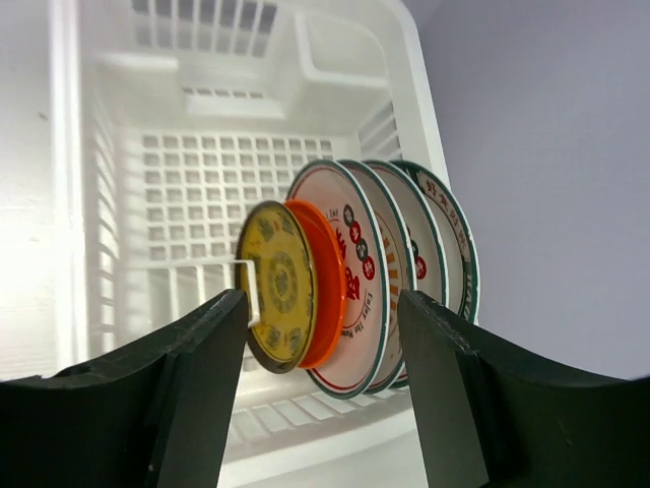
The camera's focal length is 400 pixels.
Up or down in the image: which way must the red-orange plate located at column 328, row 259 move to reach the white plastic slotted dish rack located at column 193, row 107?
up
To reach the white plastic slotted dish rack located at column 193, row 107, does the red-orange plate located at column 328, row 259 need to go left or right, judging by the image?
left
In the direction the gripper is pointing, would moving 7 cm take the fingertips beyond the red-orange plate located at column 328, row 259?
Nope.
